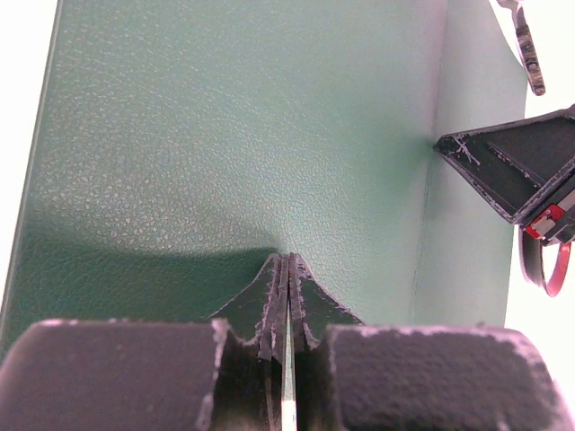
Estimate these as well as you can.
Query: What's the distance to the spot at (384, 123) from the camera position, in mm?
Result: 203mm
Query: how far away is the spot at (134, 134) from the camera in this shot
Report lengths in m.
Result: 0.112m
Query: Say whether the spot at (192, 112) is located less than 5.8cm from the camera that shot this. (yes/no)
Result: no
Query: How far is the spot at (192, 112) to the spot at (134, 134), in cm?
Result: 2.3cm
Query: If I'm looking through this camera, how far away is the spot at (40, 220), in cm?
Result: 9.7cm
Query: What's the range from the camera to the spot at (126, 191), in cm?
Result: 11.1cm
